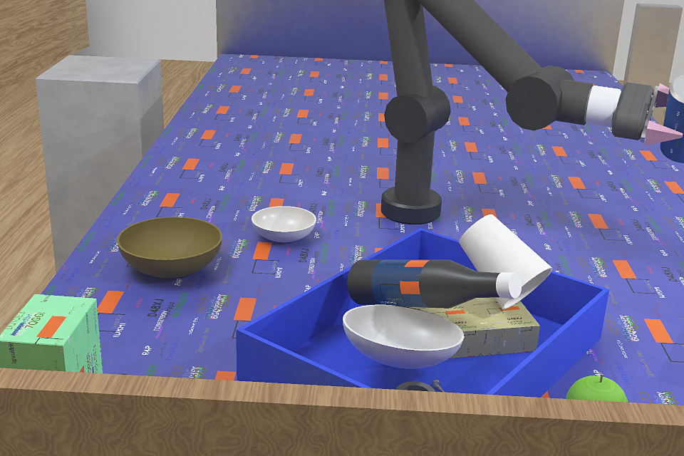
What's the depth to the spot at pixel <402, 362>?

~100.7 centimeters.

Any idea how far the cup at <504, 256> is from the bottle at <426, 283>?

~13.0 centimeters.

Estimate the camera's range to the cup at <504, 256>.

~115.1 centimeters.

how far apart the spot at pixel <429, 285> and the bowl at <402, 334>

~8.1 centimeters.

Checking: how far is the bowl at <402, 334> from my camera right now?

~112.1 centimeters.

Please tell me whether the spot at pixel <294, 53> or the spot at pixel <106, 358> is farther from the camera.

The spot at pixel <294, 53>.

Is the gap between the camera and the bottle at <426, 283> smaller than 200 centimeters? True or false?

True.

